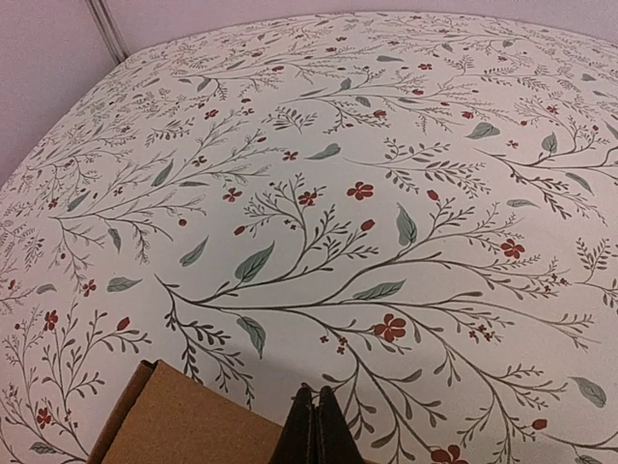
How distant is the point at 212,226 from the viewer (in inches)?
8.72

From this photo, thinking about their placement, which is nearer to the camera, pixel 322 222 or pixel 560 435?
pixel 560 435

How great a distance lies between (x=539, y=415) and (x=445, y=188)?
14.9 cm

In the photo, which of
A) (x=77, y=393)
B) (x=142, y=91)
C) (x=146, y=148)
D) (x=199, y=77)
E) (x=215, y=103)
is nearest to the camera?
(x=77, y=393)

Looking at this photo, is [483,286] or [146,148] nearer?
[483,286]

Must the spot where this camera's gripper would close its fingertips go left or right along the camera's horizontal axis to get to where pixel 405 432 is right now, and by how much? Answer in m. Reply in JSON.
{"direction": "right", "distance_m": 0.041}

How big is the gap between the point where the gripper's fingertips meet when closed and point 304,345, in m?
0.07

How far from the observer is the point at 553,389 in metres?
0.12

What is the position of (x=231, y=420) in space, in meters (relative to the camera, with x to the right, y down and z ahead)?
(-0.026, 0.063, 0.095)

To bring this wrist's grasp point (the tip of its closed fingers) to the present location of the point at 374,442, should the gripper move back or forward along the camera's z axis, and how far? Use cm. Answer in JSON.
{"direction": "forward", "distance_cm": 3.2}

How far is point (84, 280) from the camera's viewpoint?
8.40 inches

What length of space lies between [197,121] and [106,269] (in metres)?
0.18

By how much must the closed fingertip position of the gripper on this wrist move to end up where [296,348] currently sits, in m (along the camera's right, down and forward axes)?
(-0.008, 0.007, 0.066)

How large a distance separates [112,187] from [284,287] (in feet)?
0.71

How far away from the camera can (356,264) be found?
18.4 centimetres

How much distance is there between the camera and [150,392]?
10.2 cm

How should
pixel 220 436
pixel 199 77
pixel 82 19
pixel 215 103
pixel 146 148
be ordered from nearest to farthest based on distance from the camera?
pixel 220 436 < pixel 146 148 < pixel 215 103 < pixel 199 77 < pixel 82 19

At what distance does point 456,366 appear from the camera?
138 millimetres

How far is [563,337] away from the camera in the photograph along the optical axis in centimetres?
13.1

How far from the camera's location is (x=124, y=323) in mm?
185

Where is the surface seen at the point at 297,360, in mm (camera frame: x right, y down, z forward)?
(-6, 65, 156)

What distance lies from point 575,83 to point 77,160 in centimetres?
60.4

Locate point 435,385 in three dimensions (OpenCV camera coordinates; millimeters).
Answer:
(59, 73, 135)

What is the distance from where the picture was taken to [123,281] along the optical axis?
0.21m

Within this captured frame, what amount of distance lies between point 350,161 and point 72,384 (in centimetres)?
25.0

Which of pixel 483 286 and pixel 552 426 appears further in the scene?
pixel 483 286

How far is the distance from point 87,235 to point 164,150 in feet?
0.37
